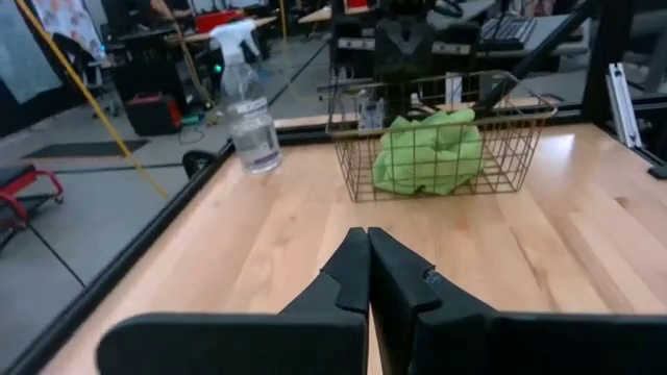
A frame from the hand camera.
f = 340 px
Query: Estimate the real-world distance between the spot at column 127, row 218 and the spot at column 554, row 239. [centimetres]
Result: Roughly 262.1 centimetres in a straight line.
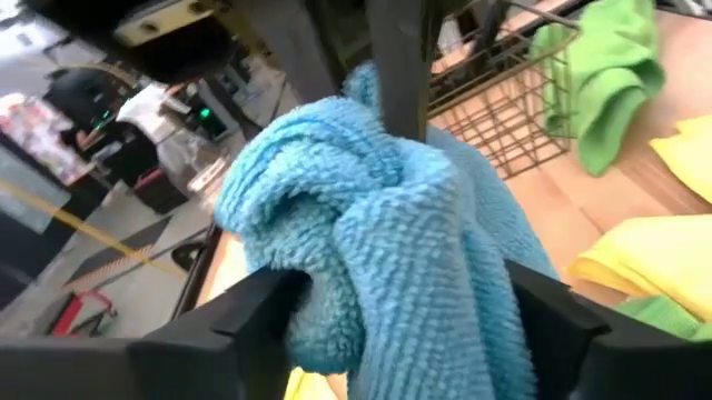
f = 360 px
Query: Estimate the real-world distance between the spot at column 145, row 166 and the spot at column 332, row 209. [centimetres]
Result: Roughly 452.4 centimetres in a straight line.
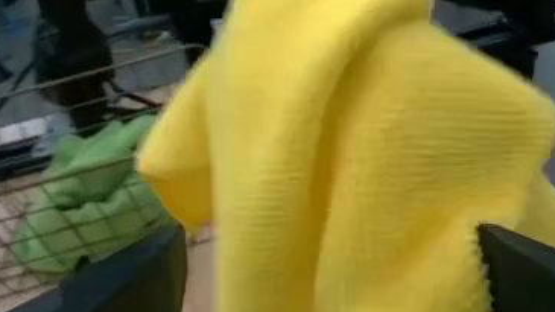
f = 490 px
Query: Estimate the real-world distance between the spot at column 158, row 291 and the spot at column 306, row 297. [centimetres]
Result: Roughly 3.7 centimetres in a straight line.
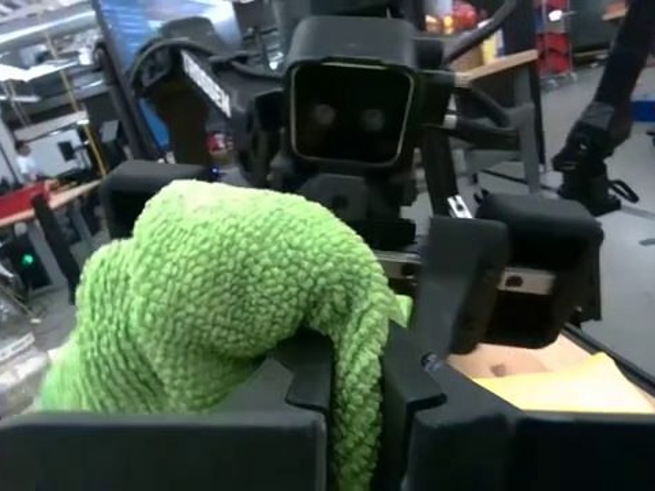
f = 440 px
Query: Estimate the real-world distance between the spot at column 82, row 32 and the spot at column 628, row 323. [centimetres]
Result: Roughly 534.0 centimetres in a straight line.
